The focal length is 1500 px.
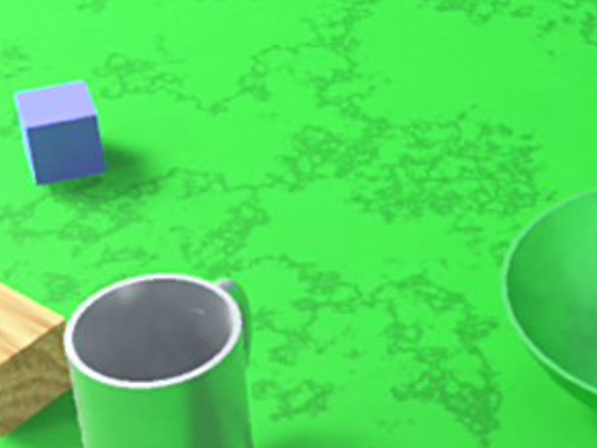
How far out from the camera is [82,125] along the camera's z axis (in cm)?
94.0

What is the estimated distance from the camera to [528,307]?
0.79 meters

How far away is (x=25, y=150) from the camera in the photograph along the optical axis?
0.99 metres

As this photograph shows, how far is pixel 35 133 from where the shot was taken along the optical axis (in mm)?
934

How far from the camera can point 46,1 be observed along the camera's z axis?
3.774 ft

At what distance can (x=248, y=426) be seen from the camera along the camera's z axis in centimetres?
70.2

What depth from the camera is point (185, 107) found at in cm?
102.1
